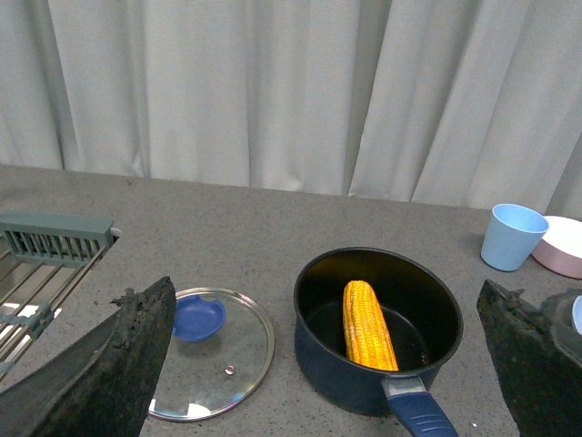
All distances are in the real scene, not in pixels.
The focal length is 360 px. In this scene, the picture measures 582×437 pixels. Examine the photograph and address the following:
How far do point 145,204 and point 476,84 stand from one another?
1.961 feet

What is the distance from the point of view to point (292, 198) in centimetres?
70.4

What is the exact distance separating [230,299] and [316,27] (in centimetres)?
42.5

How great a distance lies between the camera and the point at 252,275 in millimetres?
516

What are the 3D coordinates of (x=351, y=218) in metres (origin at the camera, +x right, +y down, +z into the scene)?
(0.110, -0.010, 0.657)

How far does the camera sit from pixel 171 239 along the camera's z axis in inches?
22.73

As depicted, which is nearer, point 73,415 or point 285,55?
point 73,415

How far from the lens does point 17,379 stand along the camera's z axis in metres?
0.370

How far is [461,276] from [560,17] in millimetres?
411

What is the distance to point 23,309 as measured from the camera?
1.664ft

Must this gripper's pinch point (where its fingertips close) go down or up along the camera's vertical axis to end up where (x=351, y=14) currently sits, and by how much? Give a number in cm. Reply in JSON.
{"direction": "up", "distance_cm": 33.3}

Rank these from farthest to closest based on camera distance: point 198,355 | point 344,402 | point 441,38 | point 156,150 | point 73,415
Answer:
point 156,150, point 441,38, point 198,355, point 344,402, point 73,415

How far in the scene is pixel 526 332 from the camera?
8.0 centimetres

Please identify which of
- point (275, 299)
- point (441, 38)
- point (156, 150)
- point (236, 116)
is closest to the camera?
point (275, 299)

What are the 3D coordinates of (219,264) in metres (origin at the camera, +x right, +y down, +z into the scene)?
(-0.104, 0.058, 0.532)

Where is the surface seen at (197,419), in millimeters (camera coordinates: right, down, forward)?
(-87, 182, 336)

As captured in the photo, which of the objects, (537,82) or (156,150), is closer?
(537,82)

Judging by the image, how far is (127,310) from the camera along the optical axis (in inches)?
3.18

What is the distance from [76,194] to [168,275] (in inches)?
12.38

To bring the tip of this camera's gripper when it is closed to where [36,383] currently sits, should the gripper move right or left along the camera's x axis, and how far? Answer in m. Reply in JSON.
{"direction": "left", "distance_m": 0.054}

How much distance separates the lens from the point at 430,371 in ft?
1.013

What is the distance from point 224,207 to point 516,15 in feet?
1.790

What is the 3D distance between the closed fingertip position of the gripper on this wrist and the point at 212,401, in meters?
0.310

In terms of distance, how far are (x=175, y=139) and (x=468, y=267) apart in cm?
56.4

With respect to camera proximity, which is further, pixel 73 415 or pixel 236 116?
pixel 236 116

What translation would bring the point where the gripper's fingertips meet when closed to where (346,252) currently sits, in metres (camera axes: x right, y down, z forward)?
(0.055, 0.015, 0.326)

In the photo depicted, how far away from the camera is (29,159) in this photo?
2.445 ft
